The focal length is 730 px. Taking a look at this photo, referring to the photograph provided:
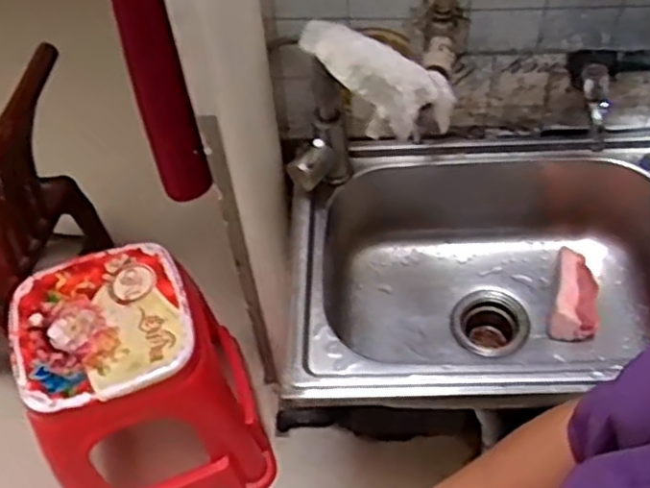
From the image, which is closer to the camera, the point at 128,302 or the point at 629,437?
the point at 629,437

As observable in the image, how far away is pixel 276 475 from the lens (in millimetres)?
1451

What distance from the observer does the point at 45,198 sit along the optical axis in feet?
5.126

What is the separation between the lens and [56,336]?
3.828 feet

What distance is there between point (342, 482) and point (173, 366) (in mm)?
517

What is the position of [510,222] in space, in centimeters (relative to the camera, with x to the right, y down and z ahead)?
(27.3, -3.2, 106.4)

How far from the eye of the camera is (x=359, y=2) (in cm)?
84.1

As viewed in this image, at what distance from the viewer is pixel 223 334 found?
149.0cm

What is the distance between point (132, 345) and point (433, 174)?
1.758 ft

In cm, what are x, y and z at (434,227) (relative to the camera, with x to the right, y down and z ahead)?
(16.3, -2.5, 107.5)

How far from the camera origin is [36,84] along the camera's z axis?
1.282 metres

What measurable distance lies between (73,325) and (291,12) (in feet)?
2.074

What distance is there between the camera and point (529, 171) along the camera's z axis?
3.263ft

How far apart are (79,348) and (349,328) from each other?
0.443m

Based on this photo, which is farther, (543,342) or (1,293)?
(1,293)

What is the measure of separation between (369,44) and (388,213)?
1.148ft

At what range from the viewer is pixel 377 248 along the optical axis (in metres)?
1.088

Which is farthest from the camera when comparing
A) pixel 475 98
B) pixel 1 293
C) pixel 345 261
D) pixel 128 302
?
pixel 1 293

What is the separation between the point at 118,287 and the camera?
3.996 ft

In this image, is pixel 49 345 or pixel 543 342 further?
pixel 49 345

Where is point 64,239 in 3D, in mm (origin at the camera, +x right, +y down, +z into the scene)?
(-594, -10, 1692)

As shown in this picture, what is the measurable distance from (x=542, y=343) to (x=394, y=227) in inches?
10.60

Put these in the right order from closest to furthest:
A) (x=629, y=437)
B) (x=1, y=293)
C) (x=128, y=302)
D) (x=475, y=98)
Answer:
1. (x=629, y=437)
2. (x=475, y=98)
3. (x=128, y=302)
4. (x=1, y=293)
